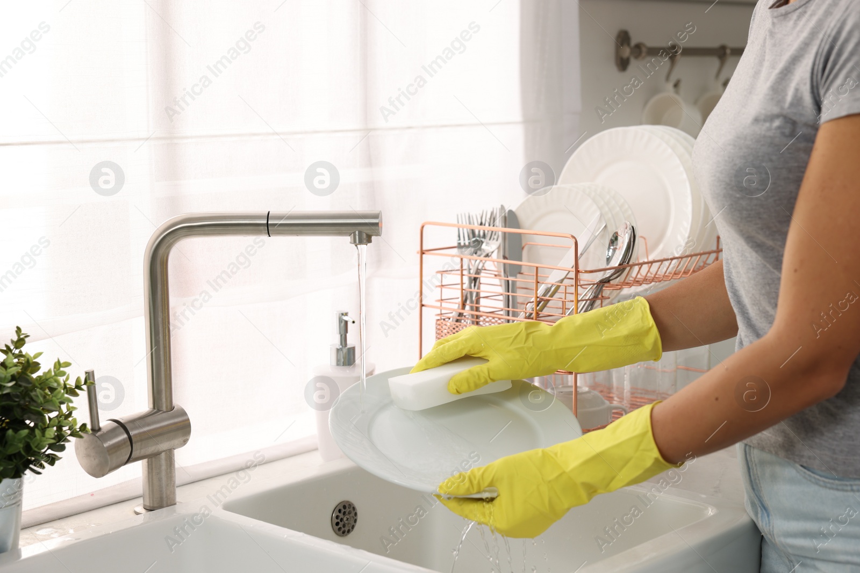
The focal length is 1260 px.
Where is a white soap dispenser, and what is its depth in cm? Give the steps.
Pixel: (341, 378)
Opposite edges: (323, 461), (348, 314)
Span in the image = sqrt((348 - 323)**2 + (461 - 314)**2) = 149 px
Actual span ~ 17.8 cm
Depth = focal length * actual span / span in the image = 1260 * 17.8 / 149 = 150.5 cm
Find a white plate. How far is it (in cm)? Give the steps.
Pixel: (444, 431)
Opposite edges: (334, 436), (578, 422)
Span in the image = sqrt((578 - 334)**2 + (436 - 422)**2) = 244 px
Actual span ~ 25.0 cm
Depth = focal length * actual span / span in the image = 1260 * 25.0 / 244 = 129.1 cm
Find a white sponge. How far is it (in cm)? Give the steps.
Pixel: (437, 385)
Opposite edges: (391, 392), (510, 381)
Span in the image = sqrt((510 - 391)**2 + (392 - 381)**2) = 120 px
Actual span ~ 12.1 cm
Depth = focal length * actual span / span in the image = 1260 * 12.1 / 120 = 127.0 cm
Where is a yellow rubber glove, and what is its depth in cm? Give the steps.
Pixel: (550, 346)
Opposite edges: (412, 369), (656, 331)
Span in the image = sqrt((656 - 412)**2 + (369 - 331)**2) = 247 px
Actual span ~ 26.2 cm
Depth = focal length * actual span / span in the image = 1260 * 26.2 / 247 = 133.7 cm
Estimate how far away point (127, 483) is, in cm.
146.9
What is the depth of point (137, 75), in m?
1.448
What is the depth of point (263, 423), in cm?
162.5
